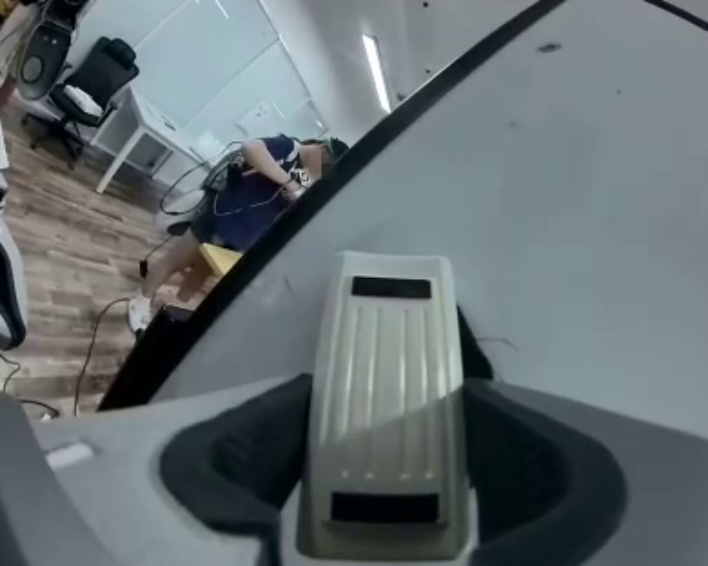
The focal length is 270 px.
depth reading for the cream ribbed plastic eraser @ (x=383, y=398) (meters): 0.09
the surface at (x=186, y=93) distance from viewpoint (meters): 2.77
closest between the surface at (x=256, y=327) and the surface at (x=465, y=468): surface at (x=465, y=468)
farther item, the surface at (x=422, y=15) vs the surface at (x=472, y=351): surface at (x=422, y=15)
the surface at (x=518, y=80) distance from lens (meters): 0.15
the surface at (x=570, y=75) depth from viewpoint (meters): 0.14
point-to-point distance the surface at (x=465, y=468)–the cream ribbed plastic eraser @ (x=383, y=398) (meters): 0.03
